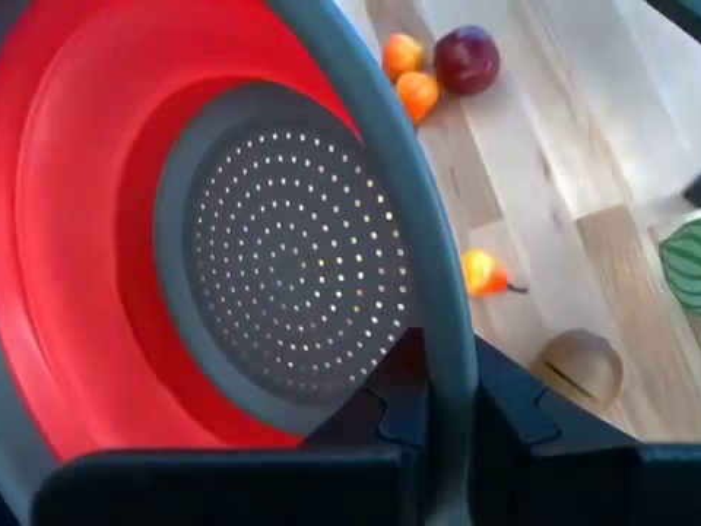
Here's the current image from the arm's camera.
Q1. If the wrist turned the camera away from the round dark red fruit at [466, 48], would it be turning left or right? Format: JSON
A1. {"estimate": "left"}

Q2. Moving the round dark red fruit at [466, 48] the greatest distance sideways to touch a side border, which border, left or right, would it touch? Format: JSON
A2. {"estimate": "left"}

